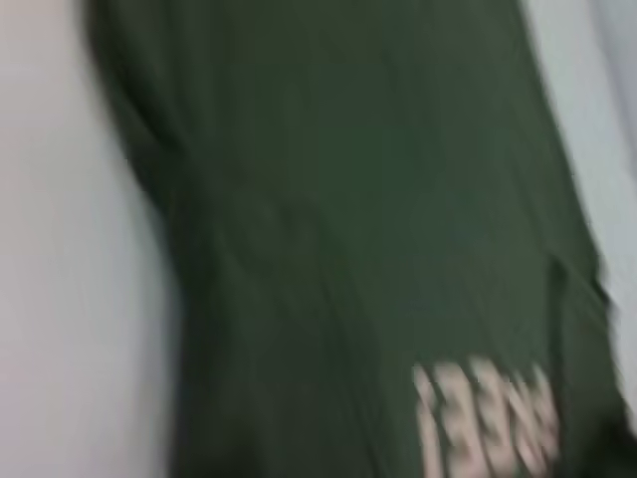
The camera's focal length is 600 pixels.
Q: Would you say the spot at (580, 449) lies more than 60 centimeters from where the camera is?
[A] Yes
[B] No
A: [B] No
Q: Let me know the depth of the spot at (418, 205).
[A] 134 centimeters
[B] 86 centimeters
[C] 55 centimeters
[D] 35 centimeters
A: [D] 35 centimeters
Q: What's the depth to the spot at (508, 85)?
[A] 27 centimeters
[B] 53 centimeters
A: [B] 53 centimeters
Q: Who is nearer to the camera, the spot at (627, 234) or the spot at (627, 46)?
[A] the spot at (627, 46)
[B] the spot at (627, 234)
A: [B] the spot at (627, 234)
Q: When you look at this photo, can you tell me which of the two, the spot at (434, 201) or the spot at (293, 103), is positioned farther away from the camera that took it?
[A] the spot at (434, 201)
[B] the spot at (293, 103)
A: [A] the spot at (434, 201)
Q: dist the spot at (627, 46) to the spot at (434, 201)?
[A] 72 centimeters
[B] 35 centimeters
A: [A] 72 centimeters
